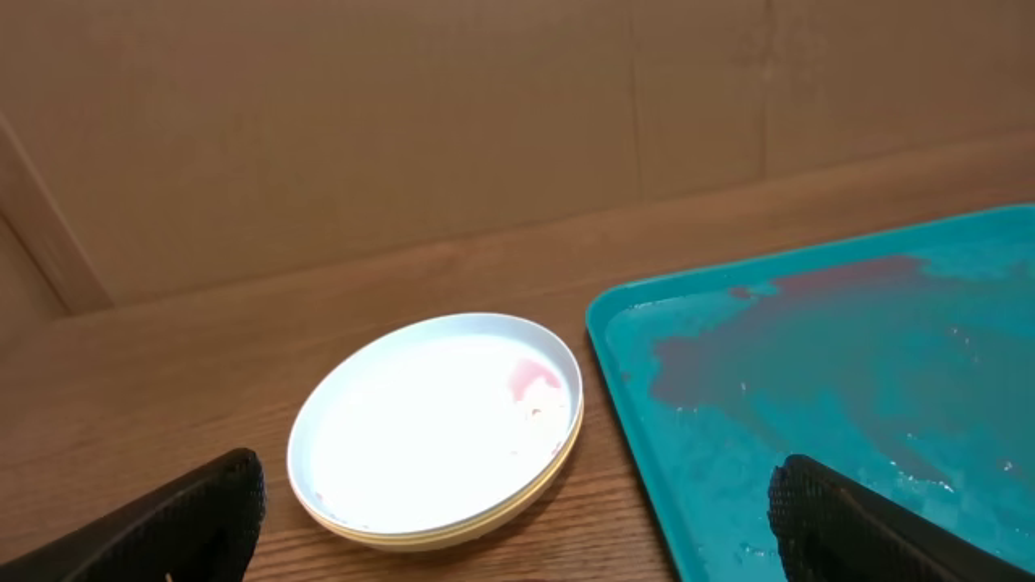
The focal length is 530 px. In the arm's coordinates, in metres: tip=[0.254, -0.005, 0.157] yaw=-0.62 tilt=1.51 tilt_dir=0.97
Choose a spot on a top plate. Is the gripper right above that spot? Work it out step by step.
Top plate: pixel (437, 424)
Spot straight below the gripper: below the picture
Offset right in the picture ≈ -0.083 m
Offset up in the picture ≈ 0.188 m
Picture right, in the arm's axes = (cos(yaw), sin(yaw)) = (cos(-0.62), sin(-0.62)) = (0.814, -0.581)
Picture up, in the arm's axes = (-sin(yaw), cos(yaw)) = (0.581, 0.814)
Move = offset right × picture right + offset up × picture up = -0.083 × (0.814, -0.581) + 0.188 × (0.581, 0.814) = (0.042, 0.201) m
Goal = tip + move = (0.254, -0.005) + (0.042, 0.201) = (0.296, 0.196) m
Length of the move = √(0.042² + 0.201²) = 0.205 m
Lined up (within 0.02 m)? 0.205 ≥ 0.02, so no
